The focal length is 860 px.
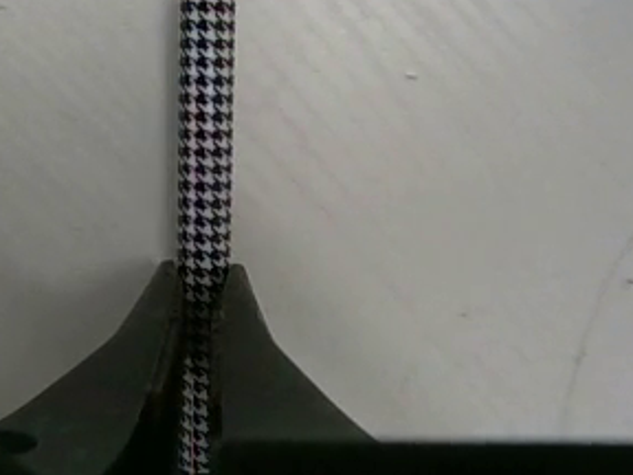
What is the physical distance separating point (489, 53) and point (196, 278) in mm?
65

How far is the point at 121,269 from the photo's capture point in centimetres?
14.8

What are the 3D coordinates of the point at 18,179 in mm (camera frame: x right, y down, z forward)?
(-50, -10, 141)

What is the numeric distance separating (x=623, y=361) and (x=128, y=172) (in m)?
0.10

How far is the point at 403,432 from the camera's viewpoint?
0.17 meters

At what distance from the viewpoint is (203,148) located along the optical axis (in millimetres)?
144

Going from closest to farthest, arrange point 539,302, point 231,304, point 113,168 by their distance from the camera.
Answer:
1. point 231,304
2. point 113,168
3. point 539,302

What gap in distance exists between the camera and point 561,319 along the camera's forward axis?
16.9 centimetres

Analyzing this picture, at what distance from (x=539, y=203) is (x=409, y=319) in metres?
0.03

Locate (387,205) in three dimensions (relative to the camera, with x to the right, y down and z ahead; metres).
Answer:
(0.013, -0.006, 0.157)

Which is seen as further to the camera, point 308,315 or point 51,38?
point 308,315

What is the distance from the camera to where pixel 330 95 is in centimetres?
15.0

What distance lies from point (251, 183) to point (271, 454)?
11.7 cm

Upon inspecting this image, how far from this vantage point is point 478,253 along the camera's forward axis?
163 mm

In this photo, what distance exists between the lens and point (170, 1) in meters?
0.14

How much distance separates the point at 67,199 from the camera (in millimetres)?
143

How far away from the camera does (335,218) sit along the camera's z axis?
0.15 meters

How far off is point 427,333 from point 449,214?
2.3 centimetres

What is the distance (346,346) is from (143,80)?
0.06 meters

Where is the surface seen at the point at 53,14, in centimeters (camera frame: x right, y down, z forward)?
(-4.3, -3.7, 13.7)

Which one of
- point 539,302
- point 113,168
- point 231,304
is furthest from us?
point 539,302

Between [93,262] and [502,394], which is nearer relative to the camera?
[93,262]

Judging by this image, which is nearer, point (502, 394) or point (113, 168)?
point (113, 168)
